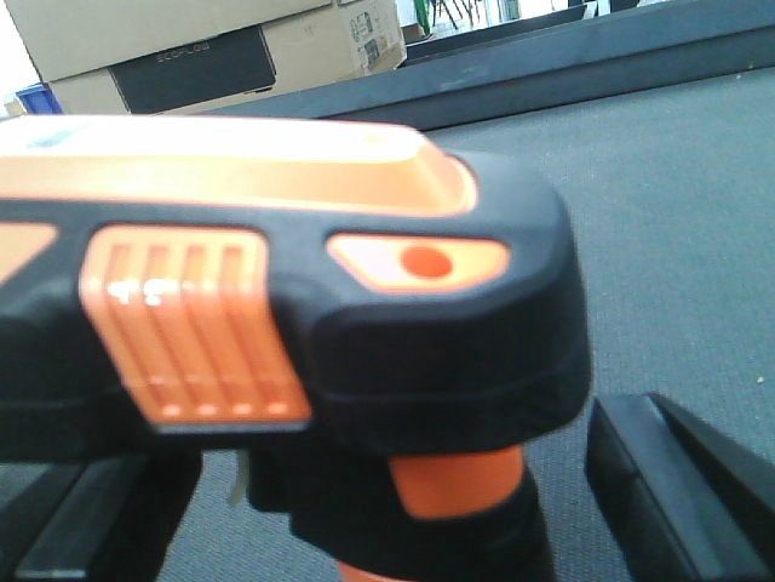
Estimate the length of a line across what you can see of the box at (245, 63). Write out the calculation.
Real size ≈ 51.1 cm
Opposite edges: (63, 108), (398, 27)
Size in the image = √((398 − 63)² + (108 − 27)²) = 345 px
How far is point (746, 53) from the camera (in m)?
0.59
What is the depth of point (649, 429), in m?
0.09
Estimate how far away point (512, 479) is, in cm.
8.5
